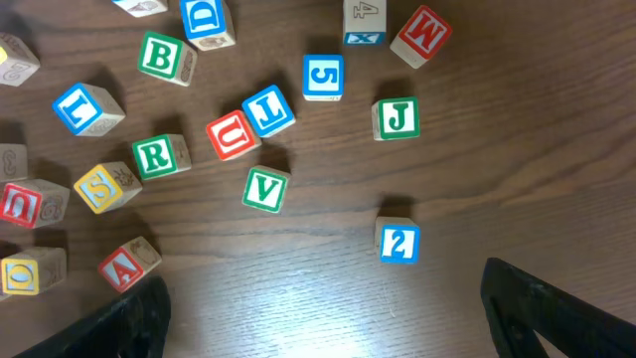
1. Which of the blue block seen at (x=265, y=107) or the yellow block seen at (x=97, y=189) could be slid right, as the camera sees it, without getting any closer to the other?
the blue block
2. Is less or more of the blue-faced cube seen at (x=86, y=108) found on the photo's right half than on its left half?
less
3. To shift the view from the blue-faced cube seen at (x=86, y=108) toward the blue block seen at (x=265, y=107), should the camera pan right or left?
right
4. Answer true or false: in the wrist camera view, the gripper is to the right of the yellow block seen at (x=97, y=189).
true
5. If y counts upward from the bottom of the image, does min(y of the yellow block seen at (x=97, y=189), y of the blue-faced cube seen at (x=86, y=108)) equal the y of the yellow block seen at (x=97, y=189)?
yes
